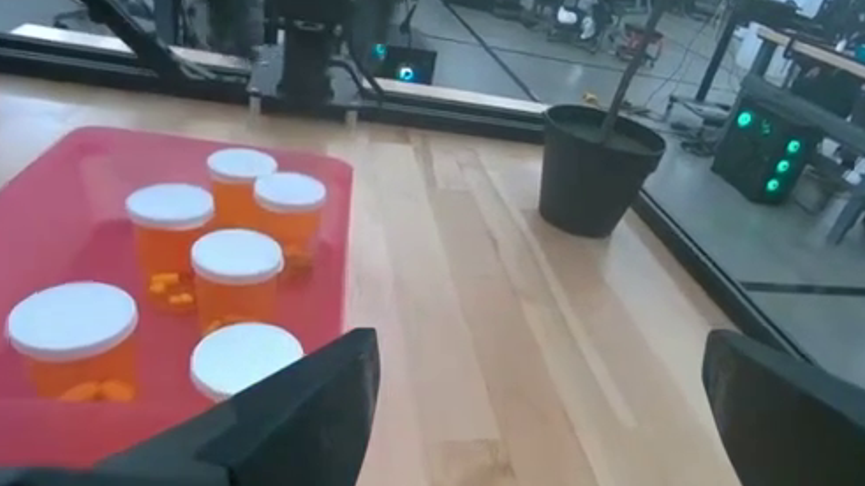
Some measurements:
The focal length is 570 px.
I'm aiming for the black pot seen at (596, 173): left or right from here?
right
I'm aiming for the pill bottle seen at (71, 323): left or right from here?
left
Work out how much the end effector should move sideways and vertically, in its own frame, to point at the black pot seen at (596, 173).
right: 3.5 inches and down: 1.6 inches
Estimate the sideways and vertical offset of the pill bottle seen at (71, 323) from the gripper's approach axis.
left: 7.3 inches and down: 1.8 inches
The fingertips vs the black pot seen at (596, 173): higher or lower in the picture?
lower
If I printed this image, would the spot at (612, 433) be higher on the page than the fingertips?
no
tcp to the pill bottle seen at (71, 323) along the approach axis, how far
4.6 inches
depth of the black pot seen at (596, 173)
20.4 inches
